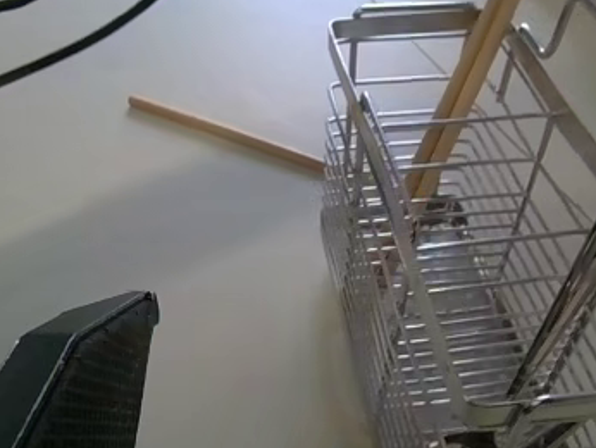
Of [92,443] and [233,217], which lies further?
[233,217]

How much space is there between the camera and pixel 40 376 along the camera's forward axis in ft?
0.227

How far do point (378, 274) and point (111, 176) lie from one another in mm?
215

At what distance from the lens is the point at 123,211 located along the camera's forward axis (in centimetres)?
42.2

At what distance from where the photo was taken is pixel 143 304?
0.096 meters

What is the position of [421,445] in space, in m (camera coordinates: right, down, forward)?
(0.046, 0.083, 0.251)

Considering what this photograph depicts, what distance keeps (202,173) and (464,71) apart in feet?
0.632

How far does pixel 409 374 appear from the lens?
0.899 feet

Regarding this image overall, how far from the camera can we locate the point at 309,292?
379 millimetres

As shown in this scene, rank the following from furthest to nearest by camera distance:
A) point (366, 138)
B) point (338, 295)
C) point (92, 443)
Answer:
point (338, 295) > point (366, 138) > point (92, 443)

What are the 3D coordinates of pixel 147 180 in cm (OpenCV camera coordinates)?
(-9.8, -2.8, 44.4)

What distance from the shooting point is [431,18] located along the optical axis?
12.27 inches

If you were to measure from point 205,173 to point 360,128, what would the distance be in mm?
202

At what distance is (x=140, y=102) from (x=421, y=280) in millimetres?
343

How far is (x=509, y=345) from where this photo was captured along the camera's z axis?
350 millimetres

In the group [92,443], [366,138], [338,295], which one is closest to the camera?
[92,443]

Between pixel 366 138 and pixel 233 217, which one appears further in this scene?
pixel 233 217

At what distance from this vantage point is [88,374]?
7.4 cm

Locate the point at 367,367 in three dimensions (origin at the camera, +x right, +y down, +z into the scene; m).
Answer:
(0.034, 0.070, 0.326)

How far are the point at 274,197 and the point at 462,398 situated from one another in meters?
0.271

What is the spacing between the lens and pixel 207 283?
0.382m
